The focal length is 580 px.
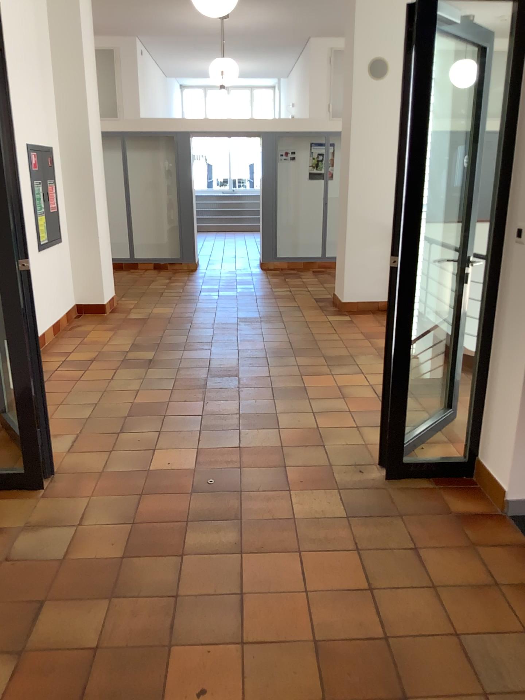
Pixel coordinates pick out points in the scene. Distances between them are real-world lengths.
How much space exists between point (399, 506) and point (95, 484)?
1558mm

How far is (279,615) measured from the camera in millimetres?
2143

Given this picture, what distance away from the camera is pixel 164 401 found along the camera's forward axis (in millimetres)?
4129

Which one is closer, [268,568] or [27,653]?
[27,653]

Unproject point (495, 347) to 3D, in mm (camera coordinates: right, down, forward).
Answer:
(1121, 24, 2785)

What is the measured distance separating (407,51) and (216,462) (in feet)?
7.52

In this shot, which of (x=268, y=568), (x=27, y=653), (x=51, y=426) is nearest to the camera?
(x=27, y=653)

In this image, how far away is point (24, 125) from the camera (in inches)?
173

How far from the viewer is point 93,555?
8.14 ft

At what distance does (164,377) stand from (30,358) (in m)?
1.82

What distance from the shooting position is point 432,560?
2.44m

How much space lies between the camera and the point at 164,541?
8.46ft

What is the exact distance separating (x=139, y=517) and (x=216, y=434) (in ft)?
3.14

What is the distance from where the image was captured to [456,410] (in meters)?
3.58

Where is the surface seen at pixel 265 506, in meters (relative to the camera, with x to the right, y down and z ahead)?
(0.02, 0.81, 2.86)

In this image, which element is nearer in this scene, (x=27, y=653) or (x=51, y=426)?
(x=27, y=653)

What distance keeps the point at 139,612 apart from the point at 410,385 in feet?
8.28

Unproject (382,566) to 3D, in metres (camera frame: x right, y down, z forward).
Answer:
(0.50, 0.93, 2.41)

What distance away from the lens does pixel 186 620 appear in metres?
2.12

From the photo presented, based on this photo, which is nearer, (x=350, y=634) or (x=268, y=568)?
(x=350, y=634)

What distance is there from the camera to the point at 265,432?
12.0 feet

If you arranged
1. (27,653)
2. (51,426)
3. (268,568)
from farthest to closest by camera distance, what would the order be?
(51,426), (268,568), (27,653)

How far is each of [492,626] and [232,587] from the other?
0.97 m
